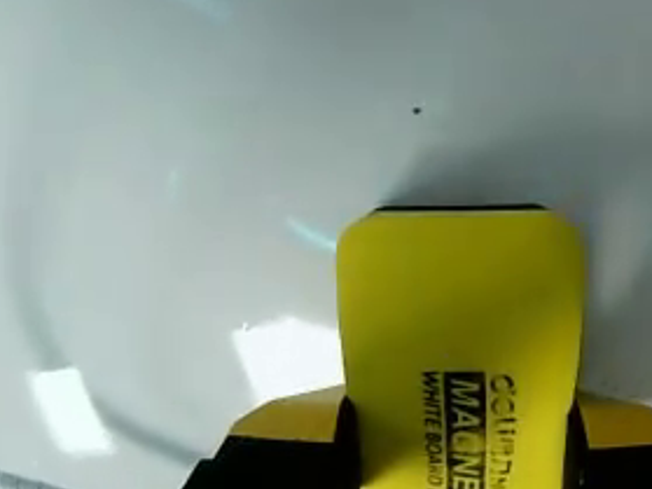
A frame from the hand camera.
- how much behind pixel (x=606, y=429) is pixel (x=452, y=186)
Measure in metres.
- 0.04 m.
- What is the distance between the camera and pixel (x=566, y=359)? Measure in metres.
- 0.08 m.
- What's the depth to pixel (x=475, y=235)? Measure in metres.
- 0.08 m.
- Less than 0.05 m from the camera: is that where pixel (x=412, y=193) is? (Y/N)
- N.
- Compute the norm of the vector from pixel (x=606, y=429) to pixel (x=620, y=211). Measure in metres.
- 0.06 m.
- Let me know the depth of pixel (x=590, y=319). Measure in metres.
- 0.11 m.
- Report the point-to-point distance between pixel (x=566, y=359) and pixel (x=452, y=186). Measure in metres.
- 0.05 m.
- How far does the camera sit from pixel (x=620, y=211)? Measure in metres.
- 0.10 m.
